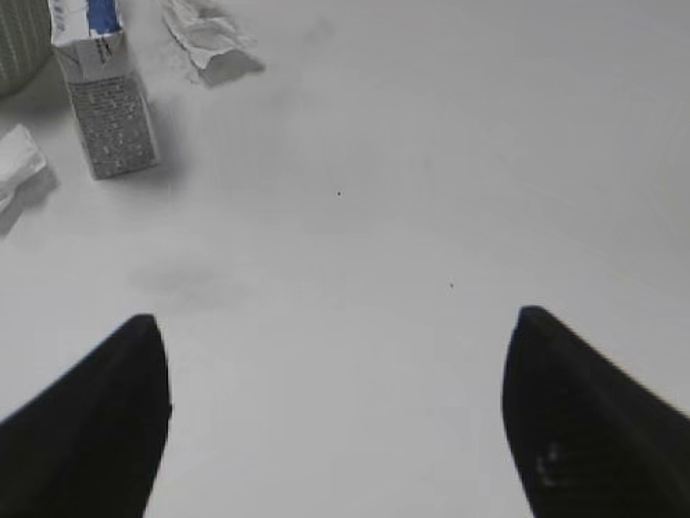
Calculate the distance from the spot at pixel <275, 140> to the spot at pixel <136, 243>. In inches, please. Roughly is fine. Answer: Best guess: 4 in.
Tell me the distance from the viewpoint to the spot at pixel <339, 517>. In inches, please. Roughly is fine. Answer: About 13 in from the camera.
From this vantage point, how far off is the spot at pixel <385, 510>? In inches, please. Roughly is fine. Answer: About 13 in.
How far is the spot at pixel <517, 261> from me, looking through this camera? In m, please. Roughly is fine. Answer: The camera is 0.41 m from the spot at pixel <517, 261>.
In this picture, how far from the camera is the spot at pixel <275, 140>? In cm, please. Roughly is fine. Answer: 45 cm or so.
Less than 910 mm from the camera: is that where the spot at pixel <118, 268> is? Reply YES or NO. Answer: YES
